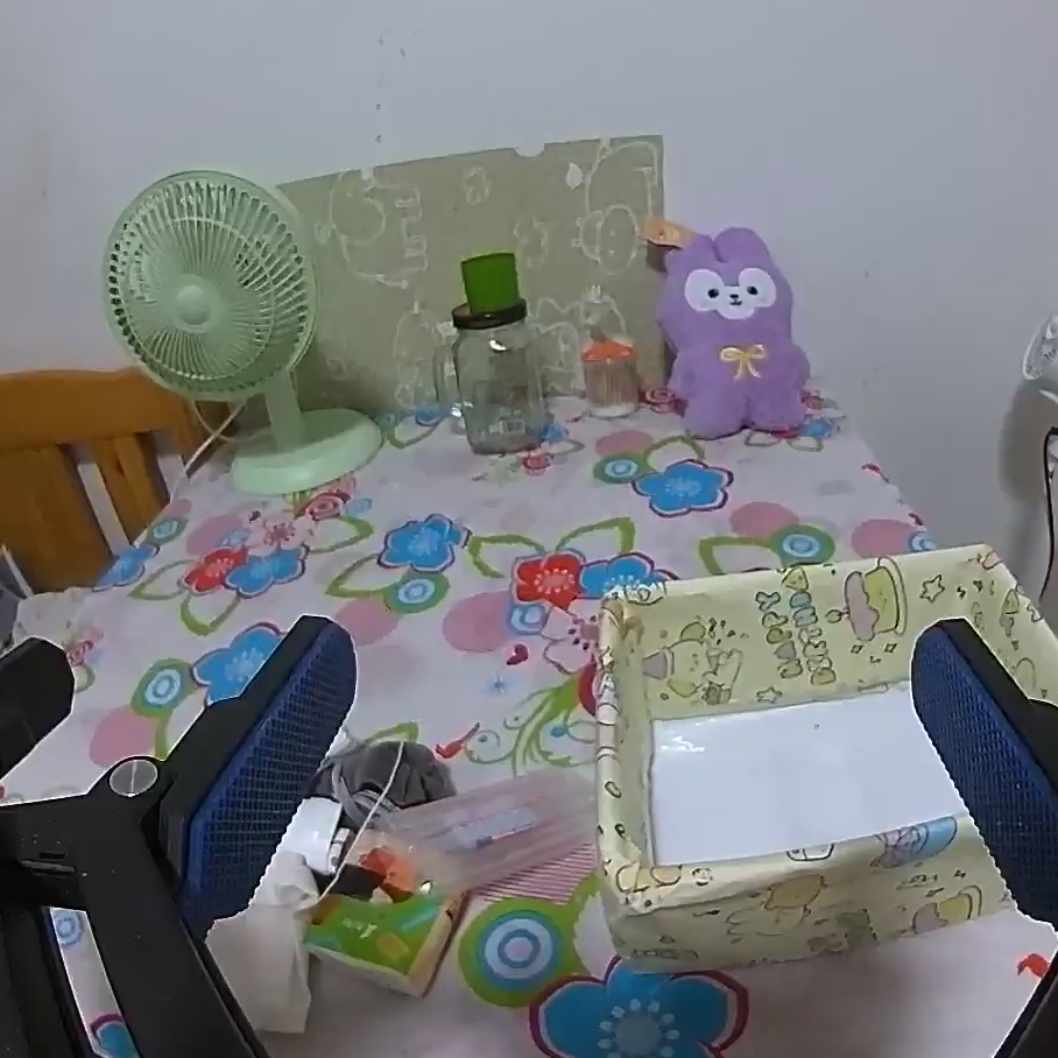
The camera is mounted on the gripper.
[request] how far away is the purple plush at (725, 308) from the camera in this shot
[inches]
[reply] The camera is 27 inches from the purple plush at (725, 308).
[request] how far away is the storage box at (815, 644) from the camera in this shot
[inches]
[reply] The camera is 13 inches from the storage box at (815, 644).
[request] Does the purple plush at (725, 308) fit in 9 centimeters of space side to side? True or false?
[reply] False
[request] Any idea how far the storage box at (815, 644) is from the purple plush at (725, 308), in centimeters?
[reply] 42 centimeters
